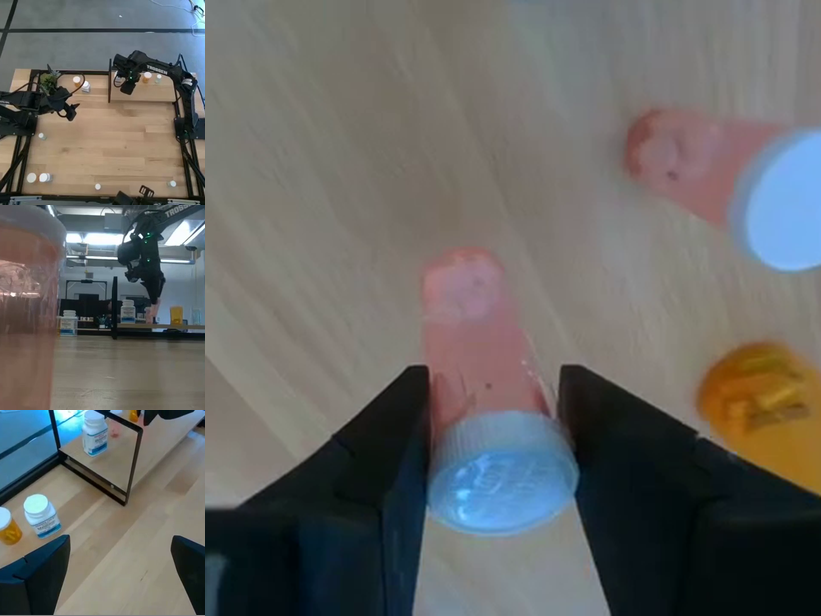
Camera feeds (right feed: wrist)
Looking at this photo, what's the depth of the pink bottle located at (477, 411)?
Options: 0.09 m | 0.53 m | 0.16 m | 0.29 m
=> 0.09 m
